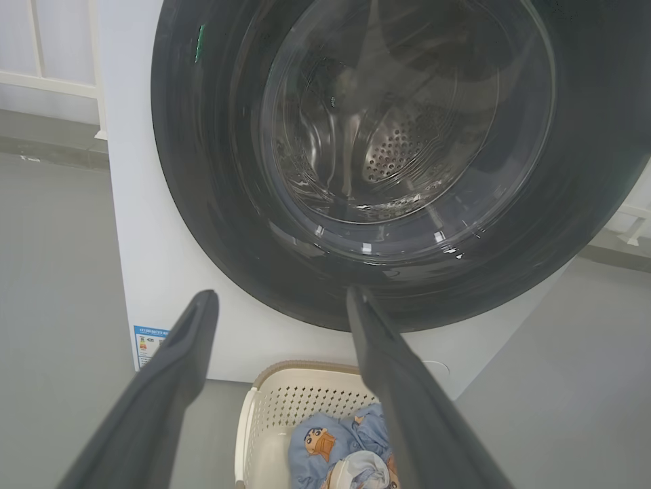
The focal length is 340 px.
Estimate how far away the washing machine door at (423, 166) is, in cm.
33.9
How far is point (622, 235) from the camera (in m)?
1.427
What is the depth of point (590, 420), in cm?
70.1
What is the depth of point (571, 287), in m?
1.163
